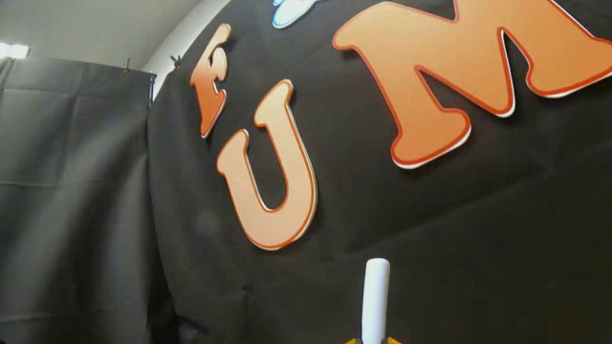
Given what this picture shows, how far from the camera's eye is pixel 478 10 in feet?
1.12

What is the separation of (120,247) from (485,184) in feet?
3.03

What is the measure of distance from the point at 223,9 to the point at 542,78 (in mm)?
1036

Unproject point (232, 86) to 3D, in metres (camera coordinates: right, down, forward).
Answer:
(-0.203, -0.261, 0.778)

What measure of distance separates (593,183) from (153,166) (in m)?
1.15

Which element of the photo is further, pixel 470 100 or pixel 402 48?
pixel 402 48

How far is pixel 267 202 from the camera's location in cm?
64.5

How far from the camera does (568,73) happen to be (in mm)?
262

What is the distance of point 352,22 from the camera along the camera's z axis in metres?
0.50

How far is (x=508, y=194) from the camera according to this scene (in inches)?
12.68

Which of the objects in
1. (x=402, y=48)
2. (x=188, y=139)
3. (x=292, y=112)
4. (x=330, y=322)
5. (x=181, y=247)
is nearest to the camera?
(x=402, y=48)

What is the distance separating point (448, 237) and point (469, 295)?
10.1 cm

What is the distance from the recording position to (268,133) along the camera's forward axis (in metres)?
0.65

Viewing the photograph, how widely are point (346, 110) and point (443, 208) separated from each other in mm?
244

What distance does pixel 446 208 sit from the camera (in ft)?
1.25

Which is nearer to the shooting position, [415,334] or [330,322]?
[415,334]

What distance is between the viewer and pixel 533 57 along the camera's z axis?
0.29 meters

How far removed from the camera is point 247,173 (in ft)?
2.29

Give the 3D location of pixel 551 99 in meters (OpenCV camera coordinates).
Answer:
(0.298, -0.118, 0.283)

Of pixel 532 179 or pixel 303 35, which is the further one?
pixel 303 35

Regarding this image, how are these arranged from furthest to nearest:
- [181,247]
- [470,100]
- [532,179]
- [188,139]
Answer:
1. [188,139]
2. [181,247]
3. [470,100]
4. [532,179]

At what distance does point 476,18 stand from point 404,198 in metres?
0.33

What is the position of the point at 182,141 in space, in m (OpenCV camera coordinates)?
(-0.402, -0.118, 0.925)
